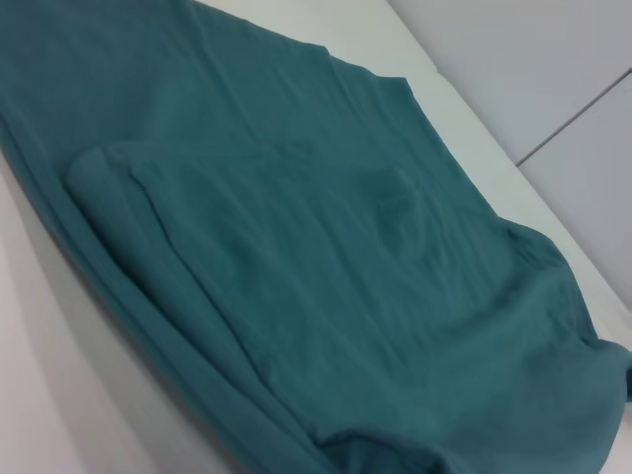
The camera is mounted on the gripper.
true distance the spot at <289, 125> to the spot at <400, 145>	16.7 centimetres
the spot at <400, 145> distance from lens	57.7 centimetres
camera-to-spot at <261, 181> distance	37.4 centimetres
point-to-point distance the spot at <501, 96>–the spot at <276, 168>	64.4 centimetres
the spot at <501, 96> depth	93.1 centimetres
